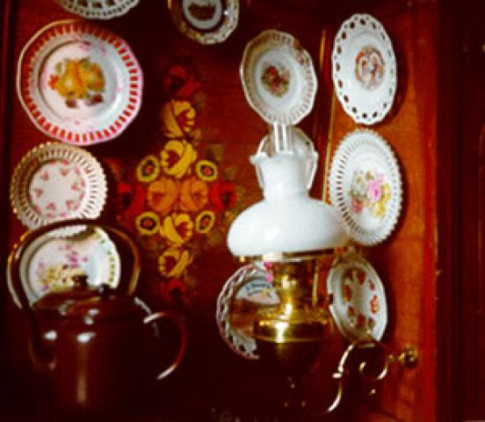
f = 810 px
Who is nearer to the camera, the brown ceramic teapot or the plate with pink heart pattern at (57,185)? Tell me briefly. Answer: Closer: the brown ceramic teapot
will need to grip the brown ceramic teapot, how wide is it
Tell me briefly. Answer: Close to 0.28 m.
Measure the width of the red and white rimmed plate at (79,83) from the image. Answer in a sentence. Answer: I'd estimate 0.21 m.
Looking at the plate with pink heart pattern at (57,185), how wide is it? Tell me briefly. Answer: roughly 0.16 m
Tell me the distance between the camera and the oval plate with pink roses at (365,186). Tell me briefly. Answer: About 1.43 m.
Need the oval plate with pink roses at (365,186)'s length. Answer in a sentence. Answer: That's around 0.20 m.
